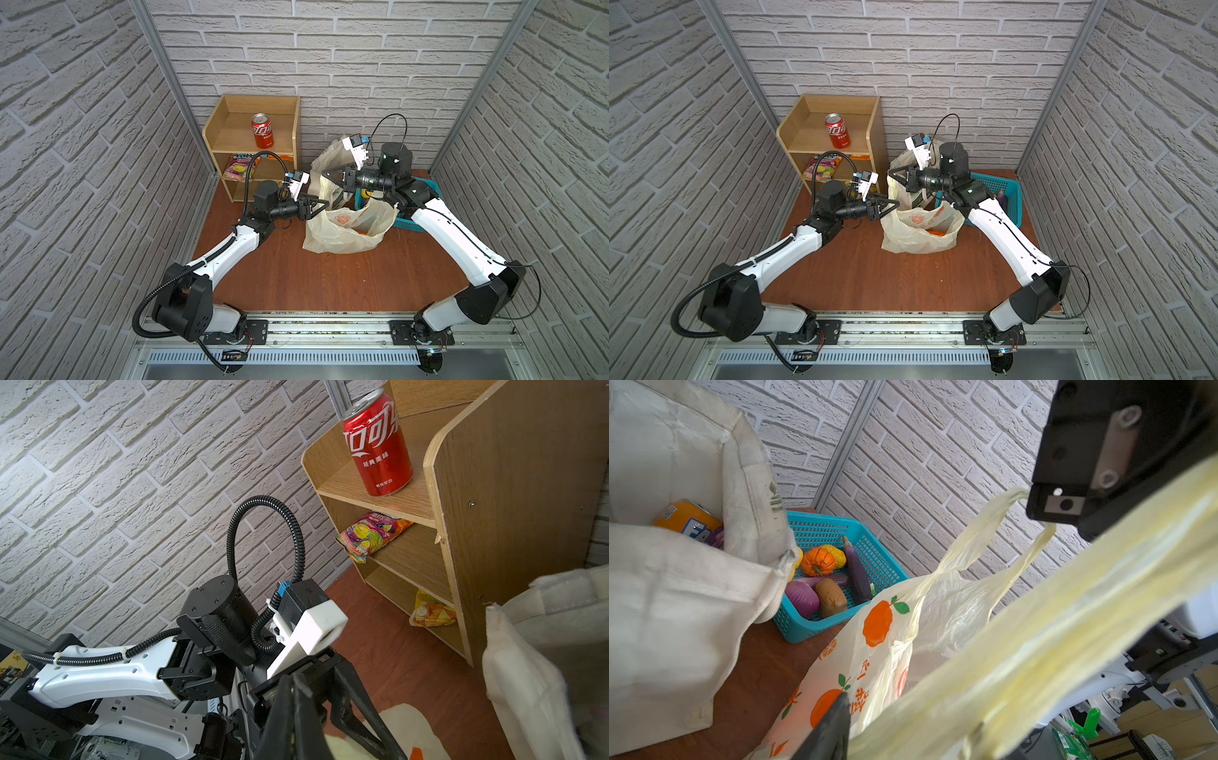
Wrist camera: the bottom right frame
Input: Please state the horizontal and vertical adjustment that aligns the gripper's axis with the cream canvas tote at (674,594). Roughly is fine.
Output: 15 cm left, 2 cm up
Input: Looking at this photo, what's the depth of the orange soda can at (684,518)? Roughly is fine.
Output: 29 cm
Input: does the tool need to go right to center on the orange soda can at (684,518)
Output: No
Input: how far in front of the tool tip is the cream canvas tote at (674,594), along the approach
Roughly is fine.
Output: 6 cm
